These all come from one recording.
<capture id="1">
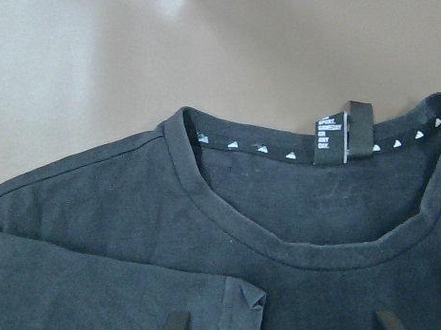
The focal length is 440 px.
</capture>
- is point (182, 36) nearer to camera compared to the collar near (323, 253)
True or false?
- False
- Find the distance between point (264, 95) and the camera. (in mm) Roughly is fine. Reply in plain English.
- 316 millimetres or so.
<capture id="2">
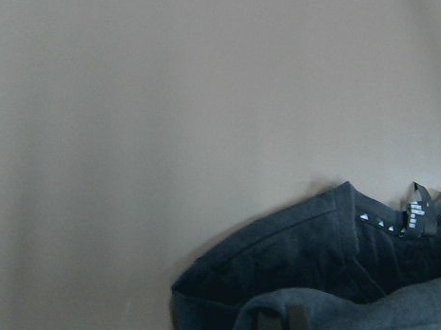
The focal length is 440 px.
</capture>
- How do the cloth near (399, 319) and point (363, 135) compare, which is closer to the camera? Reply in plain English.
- The cloth near (399, 319) is closer.
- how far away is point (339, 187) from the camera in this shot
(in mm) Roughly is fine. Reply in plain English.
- The camera is 293 millimetres from point (339, 187).
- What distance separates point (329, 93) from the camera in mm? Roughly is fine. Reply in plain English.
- Its depth is about 334 millimetres.
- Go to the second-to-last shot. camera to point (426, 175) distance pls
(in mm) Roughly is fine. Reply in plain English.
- It's 283 millimetres away.
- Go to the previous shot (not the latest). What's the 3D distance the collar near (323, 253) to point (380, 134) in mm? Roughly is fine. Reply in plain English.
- I'd say 96 millimetres.
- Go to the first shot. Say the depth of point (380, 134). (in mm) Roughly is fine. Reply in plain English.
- Depth: 294 millimetres.
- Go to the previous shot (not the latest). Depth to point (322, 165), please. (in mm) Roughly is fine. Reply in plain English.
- Maybe 285 millimetres.
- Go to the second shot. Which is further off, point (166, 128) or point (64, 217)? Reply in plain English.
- That's point (166, 128).
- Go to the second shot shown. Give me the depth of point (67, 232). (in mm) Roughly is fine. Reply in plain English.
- Point (67, 232) sits about 197 millimetres away.
